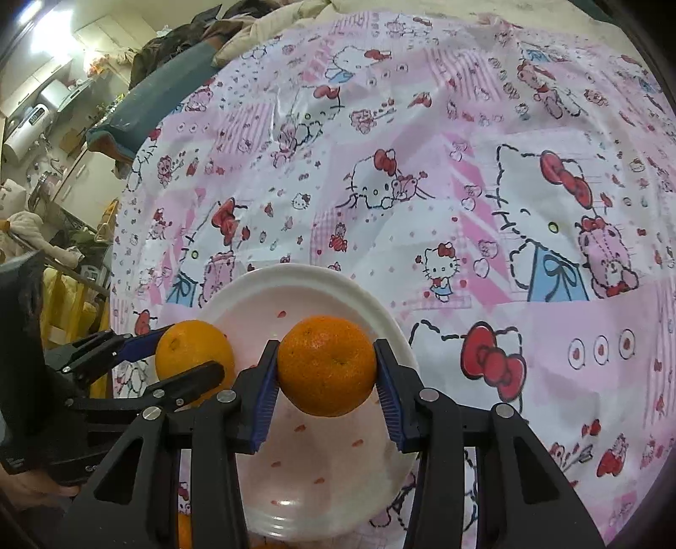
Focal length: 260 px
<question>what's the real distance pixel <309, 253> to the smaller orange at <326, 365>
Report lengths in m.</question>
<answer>0.117 m or so.</answer>
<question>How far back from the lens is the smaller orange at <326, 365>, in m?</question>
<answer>Estimated at 0.091 m.</answer>
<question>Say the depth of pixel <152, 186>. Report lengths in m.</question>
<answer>Depth: 0.330 m.</answer>
